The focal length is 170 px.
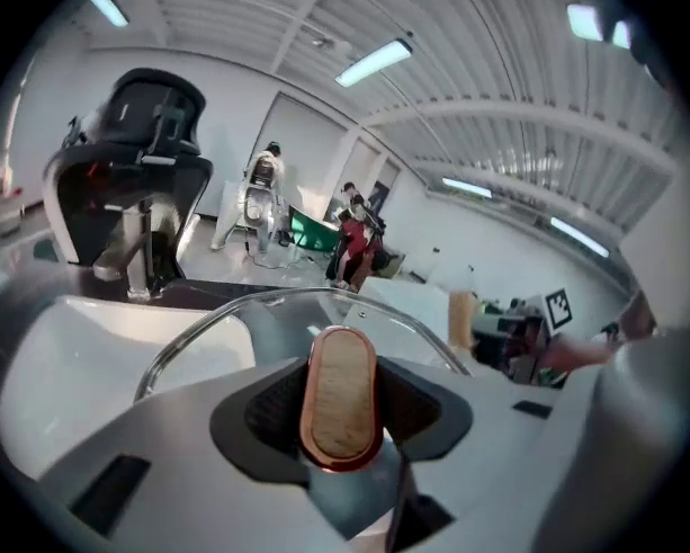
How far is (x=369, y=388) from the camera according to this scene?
0.262ft

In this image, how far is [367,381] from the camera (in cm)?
8.3

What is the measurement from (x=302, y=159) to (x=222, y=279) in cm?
268.6

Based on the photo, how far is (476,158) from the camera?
2189 millimetres

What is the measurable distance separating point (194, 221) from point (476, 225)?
5.01m

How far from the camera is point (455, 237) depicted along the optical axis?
395.4 centimetres

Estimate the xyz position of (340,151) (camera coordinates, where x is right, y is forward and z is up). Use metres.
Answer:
(-0.085, 3.005, 2.558)

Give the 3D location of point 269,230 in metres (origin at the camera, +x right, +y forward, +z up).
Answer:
(-1.032, 2.167, 0.633)

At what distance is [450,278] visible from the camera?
157.32 inches

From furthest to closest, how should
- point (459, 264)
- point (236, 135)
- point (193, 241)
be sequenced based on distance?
point (459, 264)
point (236, 135)
point (193, 241)

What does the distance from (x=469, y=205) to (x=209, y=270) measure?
5.12 m

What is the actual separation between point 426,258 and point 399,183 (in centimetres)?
219.8

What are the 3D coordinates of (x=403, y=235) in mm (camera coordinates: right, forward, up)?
(1779, 4939, 1230)

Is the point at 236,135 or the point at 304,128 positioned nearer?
the point at 236,135

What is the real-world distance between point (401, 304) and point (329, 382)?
1.18 metres

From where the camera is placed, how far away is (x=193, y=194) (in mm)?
423

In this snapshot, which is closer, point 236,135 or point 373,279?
point 373,279

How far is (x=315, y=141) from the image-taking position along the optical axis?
2731 mm

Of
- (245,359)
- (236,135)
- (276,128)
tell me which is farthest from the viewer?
(276,128)

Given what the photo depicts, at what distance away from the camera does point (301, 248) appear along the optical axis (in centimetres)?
300.2

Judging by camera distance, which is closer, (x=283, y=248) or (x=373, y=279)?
(x=373, y=279)

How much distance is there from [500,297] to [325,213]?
14.333ft

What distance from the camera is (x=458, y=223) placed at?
3.87 m
